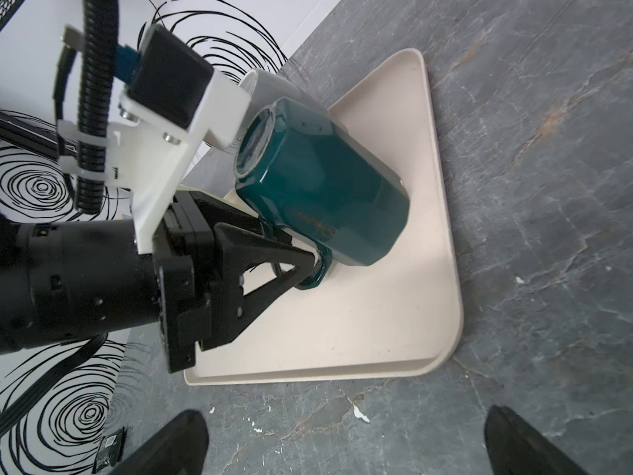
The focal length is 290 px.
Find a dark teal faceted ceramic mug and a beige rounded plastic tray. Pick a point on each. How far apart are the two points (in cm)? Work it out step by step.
Dark teal faceted ceramic mug: pixel (325, 194), depth ≈ 18.6 cm
Beige rounded plastic tray: pixel (388, 321), depth ≈ 21.0 cm
Difference across the image ≈ 9.1 cm
Depth difference = 21.0 − 18.6 = 2.4 cm
Total distance = √(difference across the image² + depth difference²) = √(9.1² + 2.4²) = 9.4 cm
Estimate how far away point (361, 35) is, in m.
0.362
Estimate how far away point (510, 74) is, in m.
0.204
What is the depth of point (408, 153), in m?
0.243
